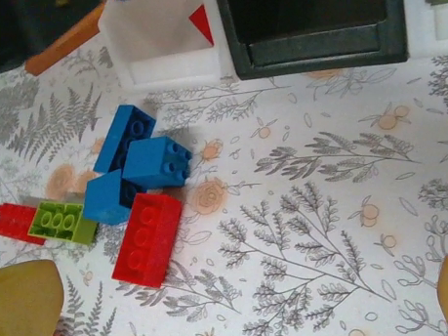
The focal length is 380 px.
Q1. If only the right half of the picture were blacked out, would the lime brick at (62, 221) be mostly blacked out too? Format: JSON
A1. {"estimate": "no"}

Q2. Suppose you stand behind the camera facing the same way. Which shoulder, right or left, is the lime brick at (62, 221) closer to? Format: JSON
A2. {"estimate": "left"}

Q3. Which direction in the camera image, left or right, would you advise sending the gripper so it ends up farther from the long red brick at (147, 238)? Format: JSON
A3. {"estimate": "right"}

